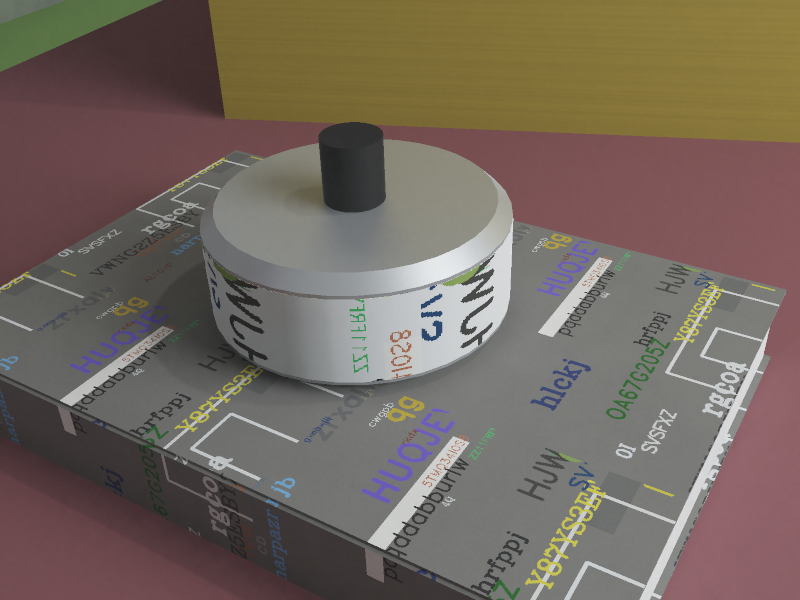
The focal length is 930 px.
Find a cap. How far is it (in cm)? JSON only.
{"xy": [352, 166], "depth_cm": 23.7}
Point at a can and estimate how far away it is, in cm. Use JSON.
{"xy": [359, 268], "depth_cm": 22.2}
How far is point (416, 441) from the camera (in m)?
0.22
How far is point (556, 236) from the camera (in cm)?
30.1
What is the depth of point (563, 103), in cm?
42.3
